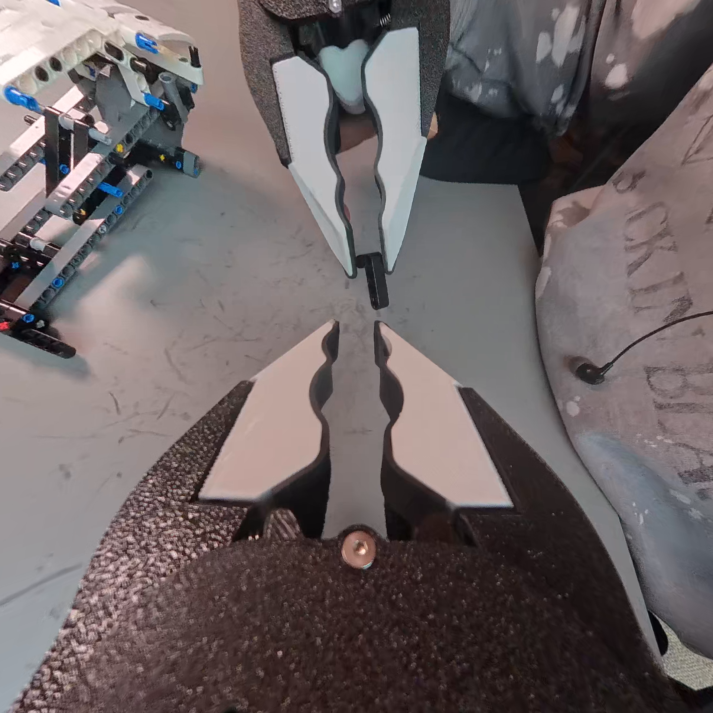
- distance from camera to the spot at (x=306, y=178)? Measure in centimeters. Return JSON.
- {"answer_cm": 15.2}
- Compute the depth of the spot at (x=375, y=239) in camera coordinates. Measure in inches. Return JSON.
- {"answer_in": 9.5}
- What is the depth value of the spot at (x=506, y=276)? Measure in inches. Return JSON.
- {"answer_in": 10.0}
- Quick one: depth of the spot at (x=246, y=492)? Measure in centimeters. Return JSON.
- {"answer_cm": 6.4}
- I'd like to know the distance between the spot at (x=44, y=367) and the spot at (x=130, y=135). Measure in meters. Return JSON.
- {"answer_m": 0.138}
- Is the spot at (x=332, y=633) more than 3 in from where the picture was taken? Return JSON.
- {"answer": false}
